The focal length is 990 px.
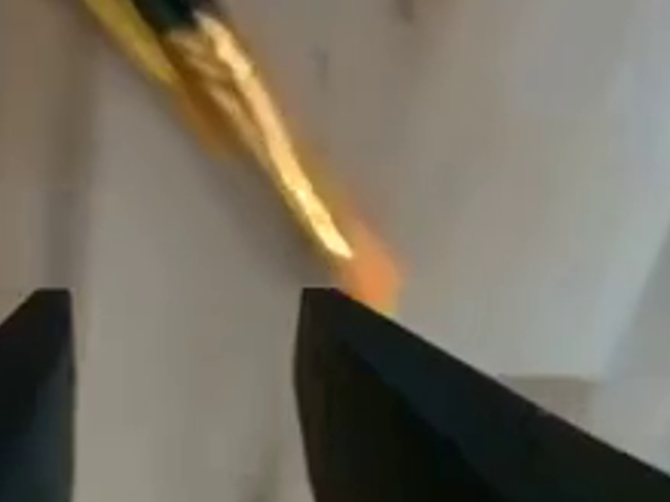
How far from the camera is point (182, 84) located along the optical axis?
125 mm

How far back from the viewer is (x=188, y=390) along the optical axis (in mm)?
152

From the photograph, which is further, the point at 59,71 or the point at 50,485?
the point at 59,71

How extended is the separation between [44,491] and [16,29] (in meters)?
0.062

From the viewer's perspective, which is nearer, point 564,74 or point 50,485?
point 50,485

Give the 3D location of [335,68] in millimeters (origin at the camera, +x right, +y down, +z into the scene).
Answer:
(0, -24, 134)

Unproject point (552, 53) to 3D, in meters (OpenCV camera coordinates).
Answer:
(0.029, -0.027, 0.144)

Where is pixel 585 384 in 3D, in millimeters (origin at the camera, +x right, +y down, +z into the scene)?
(39, 21, 177)

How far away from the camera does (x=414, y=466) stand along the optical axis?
79 mm

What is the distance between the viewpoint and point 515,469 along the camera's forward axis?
7.1cm

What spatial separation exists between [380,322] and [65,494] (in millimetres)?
34

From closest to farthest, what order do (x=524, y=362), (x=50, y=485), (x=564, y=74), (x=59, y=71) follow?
(x=50, y=485)
(x=59, y=71)
(x=564, y=74)
(x=524, y=362)

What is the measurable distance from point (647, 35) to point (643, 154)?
0.061 ft

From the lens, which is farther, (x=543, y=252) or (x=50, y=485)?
(x=543, y=252)

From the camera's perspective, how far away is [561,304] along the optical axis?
16.6 cm

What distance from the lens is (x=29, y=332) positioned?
0.088 m

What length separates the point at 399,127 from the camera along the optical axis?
0.465ft

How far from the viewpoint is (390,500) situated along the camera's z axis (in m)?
0.084

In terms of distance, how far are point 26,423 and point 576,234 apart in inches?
4.26

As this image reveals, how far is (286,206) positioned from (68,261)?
3.1 cm

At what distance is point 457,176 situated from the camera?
5.86 inches

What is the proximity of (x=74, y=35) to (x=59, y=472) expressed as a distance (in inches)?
2.29

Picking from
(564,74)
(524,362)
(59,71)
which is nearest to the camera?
(59,71)
